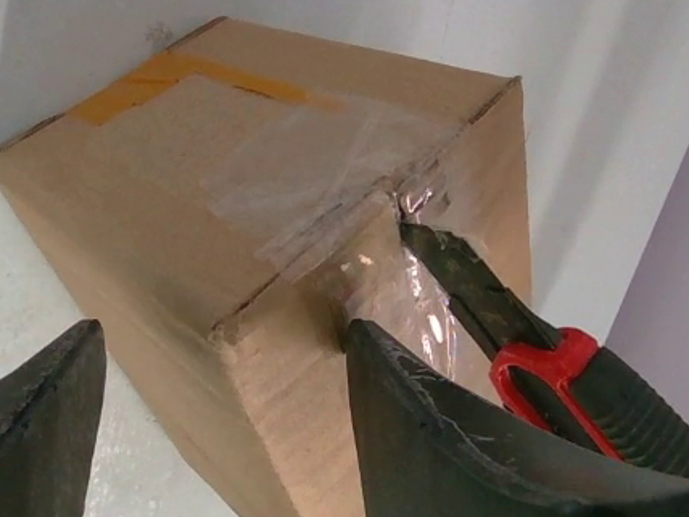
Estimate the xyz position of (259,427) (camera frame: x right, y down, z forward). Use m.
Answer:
(-0.018, 0.035, 0.141)

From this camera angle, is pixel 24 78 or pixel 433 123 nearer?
pixel 433 123

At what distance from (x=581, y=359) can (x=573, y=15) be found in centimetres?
34.7

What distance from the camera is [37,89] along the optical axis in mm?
198

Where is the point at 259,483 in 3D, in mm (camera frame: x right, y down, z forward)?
(-22, 56, 172)

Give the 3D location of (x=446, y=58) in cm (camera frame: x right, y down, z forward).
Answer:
(4.9, -9.9, 35.4)

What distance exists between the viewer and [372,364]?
12.3 cm

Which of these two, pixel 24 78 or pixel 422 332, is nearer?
pixel 422 332

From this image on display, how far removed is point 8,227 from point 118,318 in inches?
2.41

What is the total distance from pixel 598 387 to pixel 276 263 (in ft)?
0.217

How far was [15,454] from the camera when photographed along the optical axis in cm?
8.2

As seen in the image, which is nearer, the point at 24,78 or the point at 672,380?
the point at 24,78

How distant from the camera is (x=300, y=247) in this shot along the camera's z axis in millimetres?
138

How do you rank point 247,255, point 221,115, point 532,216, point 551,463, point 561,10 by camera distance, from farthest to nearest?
point 532,216, point 561,10, point 221,115, point 247,255, point 551,463

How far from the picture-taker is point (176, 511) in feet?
1.077

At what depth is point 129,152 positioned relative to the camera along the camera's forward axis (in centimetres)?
17.9

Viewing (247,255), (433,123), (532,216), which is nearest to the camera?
(247,255)

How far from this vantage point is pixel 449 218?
0.544 ft

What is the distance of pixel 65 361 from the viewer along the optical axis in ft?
0.359

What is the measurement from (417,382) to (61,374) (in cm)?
5.6

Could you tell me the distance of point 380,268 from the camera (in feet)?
0.495

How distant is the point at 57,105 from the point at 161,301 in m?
0.102

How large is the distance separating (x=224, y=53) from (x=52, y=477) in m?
0.153
